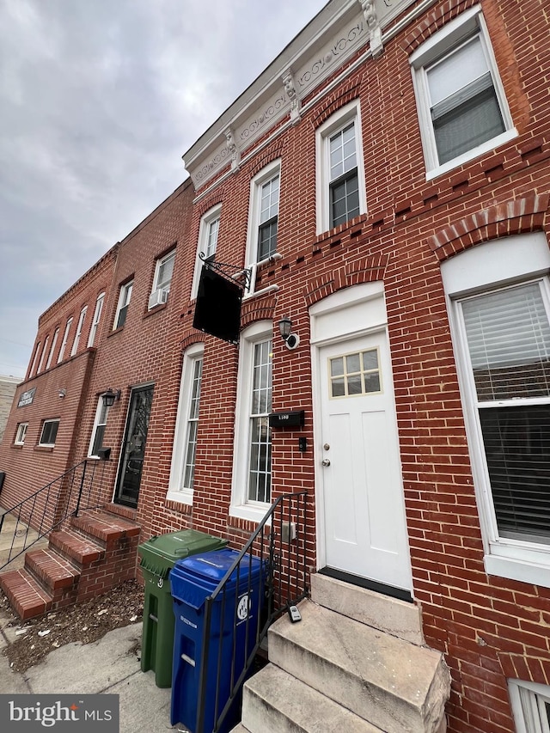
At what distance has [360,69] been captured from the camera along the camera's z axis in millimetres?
4262

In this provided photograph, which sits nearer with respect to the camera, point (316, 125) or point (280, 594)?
point (280, 594)

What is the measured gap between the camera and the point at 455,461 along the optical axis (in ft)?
8.35

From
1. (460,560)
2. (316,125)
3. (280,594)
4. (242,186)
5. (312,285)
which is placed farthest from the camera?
(242,186)

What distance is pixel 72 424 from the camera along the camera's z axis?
8.24 metres

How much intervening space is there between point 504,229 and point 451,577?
2861mm

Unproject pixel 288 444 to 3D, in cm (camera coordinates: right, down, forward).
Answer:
(16, 93, 368)

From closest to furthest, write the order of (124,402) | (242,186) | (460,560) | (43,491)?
(460,560) < (242,186) < (124,402) < (43,491)

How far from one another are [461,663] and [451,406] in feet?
6.08

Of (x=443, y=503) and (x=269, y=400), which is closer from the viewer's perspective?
(x=443, y=503)

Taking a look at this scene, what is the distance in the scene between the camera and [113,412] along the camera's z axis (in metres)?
7.06

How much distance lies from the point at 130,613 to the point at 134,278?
7.37 metres

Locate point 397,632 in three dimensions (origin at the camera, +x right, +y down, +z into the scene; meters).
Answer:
(0.98, 2.13, 2.49)

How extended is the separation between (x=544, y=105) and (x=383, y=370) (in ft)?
8.85

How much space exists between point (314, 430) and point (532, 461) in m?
1.90

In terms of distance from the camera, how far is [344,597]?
9.24 ft

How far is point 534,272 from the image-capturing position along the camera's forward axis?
2.49 meters

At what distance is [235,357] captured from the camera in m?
4.70

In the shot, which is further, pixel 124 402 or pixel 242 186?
pixel 124 402

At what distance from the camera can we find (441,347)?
2787 millimetres

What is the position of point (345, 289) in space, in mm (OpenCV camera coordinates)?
(824, -899, 3602)

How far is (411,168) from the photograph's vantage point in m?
3.41

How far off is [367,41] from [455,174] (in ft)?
9.37
